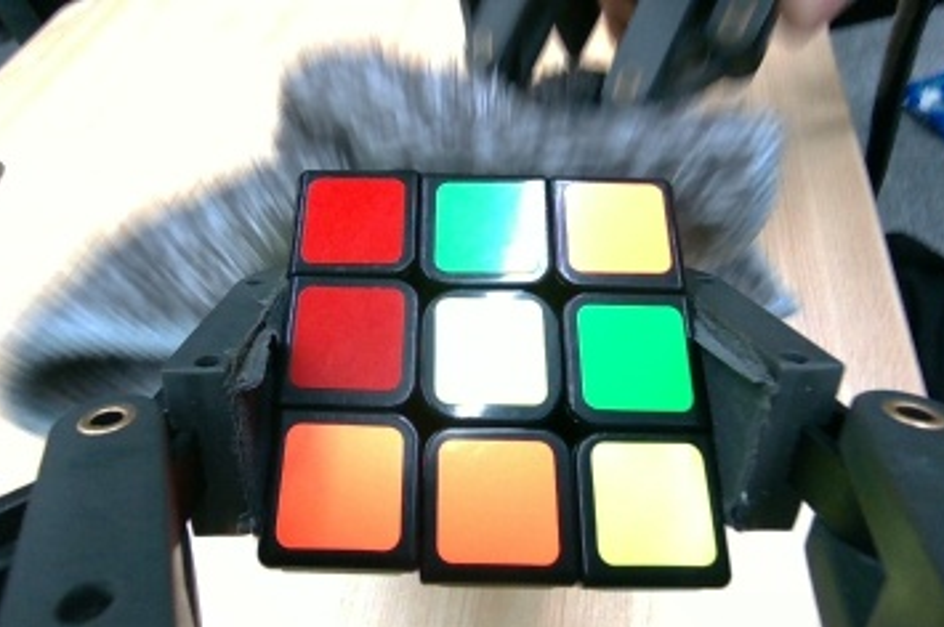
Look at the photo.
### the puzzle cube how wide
2.5 inches

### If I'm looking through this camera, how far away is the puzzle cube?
3.5 inches

